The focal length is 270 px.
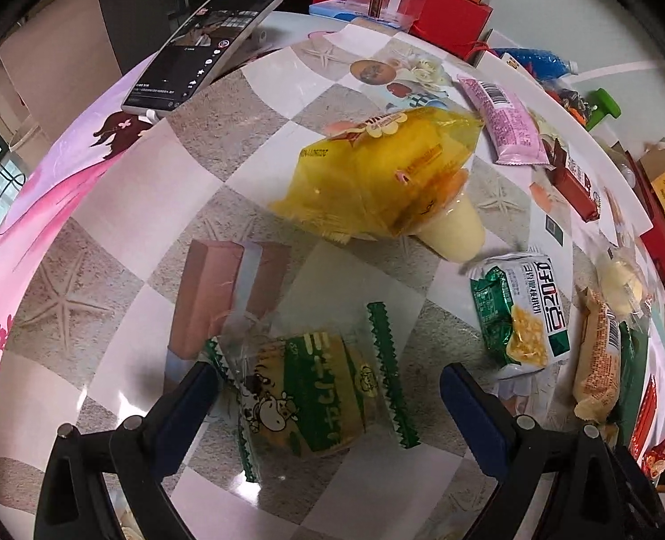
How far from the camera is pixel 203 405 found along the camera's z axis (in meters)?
0.084

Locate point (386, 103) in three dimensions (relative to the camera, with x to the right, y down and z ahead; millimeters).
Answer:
(42, -130, 182)

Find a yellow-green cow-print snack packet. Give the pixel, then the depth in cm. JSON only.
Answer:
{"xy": [310, 395], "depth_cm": 9.2}

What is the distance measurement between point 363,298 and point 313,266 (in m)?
0.028

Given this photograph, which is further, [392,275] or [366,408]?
[392,275]

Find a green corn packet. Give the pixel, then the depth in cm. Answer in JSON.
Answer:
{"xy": [525, 315], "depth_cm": 10.9}

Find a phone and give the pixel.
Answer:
(203, 47)

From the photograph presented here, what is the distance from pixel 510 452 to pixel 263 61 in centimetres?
24.0

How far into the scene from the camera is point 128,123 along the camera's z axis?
150mm

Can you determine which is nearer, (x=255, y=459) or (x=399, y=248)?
(x=255, y=459)

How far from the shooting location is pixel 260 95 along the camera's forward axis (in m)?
0.150

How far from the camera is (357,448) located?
10.4cm

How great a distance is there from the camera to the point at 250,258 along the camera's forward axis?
0.127 m

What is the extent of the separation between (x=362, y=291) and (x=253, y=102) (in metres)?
0.137

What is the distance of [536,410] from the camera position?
11.9 cm

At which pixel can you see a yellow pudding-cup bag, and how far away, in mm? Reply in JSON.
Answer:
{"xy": [372, 176], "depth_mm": 100}

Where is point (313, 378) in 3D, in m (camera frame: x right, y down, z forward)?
(-0.007, 0.039, 0.094)

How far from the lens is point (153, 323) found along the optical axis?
10.5 centimetres

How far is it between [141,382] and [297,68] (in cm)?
23.2

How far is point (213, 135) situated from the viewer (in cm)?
13.1

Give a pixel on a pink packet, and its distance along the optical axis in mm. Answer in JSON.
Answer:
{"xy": [506, 124], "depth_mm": 164}
